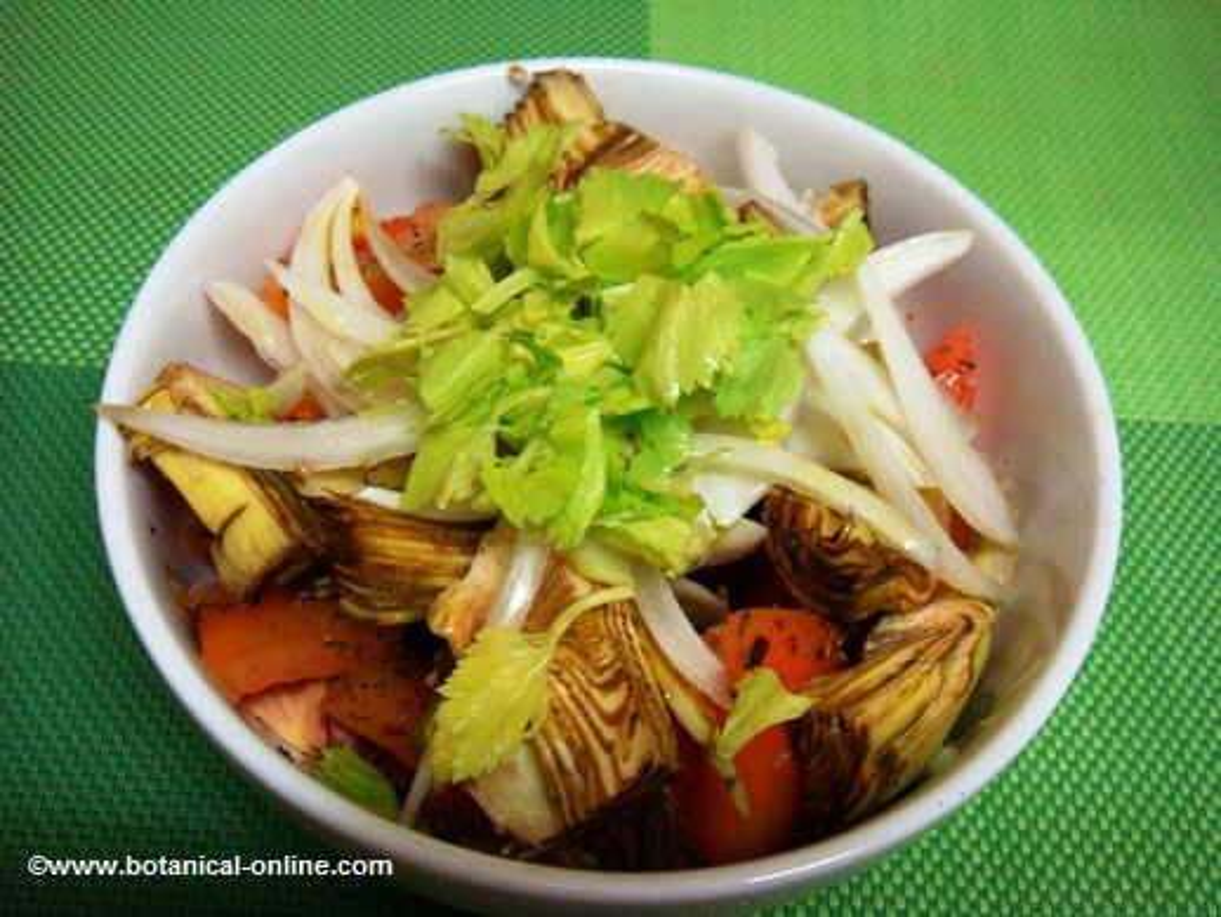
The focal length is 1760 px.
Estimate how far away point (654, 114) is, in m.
0.35
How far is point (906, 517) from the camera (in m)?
0.30
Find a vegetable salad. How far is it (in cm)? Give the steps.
Location: (595, 503)
Edge pixels: (100, 411), (1005, 566)
Span in pixels = √((1005 - 100)² + (566 - 411)²) = 918 px
True span ≈ 15.1 cm
Depth = focal length × true span / span in pixels = 1760 × 15.1 / 918 = 28.9 cm
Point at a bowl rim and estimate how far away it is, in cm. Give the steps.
Location: (569, 878)
Edge pixels: (130, 616), (1113, 574)
Span in pixels = √((1113 - 130)² + (616 - 574)²) = 984 px
True span ≈ 14.5 cm
Depth = focal length × true span / span in pixels = 1760 × 14.5 / 984 = 25.9 cm
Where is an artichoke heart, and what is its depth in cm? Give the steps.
Location: (583, 724)
Edge pixels: (550, 840), (618, 602)
Span in pixels = √((618 - 550)² + (840 - 602)²) = 248 px
True span ≈ 3.7 cm
Depth = focal length × true span / span in pixels = 1760 × 3.7 / 248 = 26.3 cm
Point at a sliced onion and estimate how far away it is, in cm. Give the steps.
Location: (279, 439)
Edge pixels: (97, 411), (413, 446)
Span in pixels = √((413 - 97)² + (446 - 411)²) = 318 px
True span ≈ 5.2 cm
Depth = focal length × true span / span in pixels = 1760 × 5.2 / 318 = 28.8 cm
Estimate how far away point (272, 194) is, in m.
0.33
